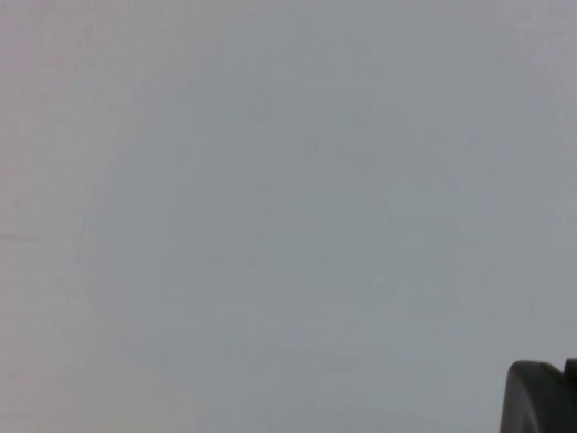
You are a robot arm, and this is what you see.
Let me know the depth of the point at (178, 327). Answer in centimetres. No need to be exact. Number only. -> 43
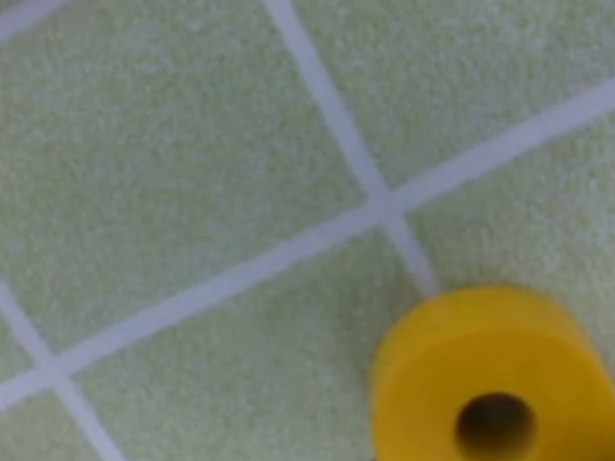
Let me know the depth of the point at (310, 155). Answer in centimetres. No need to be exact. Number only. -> 13
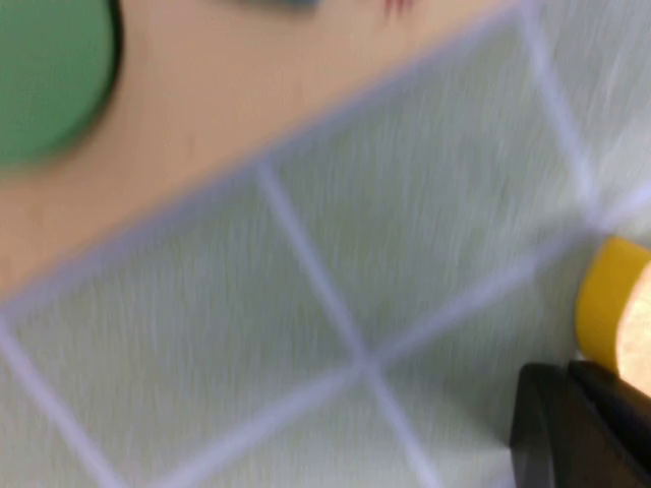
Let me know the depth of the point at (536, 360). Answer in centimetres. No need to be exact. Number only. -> 12
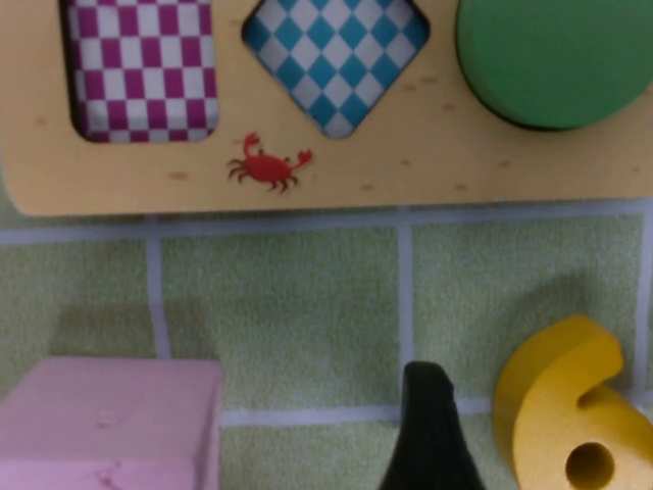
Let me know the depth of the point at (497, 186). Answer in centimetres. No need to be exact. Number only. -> 12
